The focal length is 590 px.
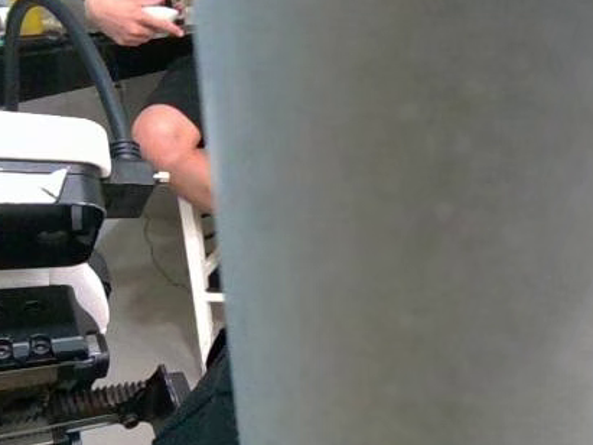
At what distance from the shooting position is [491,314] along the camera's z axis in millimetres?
51

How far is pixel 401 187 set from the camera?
51mm

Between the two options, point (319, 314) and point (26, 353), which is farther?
point (26, 353)

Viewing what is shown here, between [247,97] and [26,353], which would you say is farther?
[26,353]

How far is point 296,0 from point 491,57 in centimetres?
1.8

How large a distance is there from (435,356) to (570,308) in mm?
13

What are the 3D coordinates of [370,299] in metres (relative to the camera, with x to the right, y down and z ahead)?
(0.007, 0.007, 0.054)

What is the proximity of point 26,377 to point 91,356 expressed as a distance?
0.020 meters

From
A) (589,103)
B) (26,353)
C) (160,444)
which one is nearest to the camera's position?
(589,103)

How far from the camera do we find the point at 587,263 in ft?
0.159

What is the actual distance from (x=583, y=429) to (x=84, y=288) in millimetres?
199

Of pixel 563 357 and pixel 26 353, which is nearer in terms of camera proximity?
pixel 563 357

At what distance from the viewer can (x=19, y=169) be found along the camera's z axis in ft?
0.564

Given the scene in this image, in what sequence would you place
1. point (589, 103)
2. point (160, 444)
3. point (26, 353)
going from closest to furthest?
point (589, 103) < point (160, 444) < point (26, 353)

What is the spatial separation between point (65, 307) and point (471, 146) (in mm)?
182

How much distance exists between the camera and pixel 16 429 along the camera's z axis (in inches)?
7.90

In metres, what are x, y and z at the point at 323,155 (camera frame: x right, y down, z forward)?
(0.003, -0.006, 0.056)

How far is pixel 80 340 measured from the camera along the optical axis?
0.195m

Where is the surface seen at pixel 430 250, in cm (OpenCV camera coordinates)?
(1.2, 0.3, 5.2)

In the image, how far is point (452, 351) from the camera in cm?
5.3

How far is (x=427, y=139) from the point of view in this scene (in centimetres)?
5.0

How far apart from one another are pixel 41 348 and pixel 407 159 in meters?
0.171

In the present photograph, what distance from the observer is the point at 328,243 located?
0.183ft
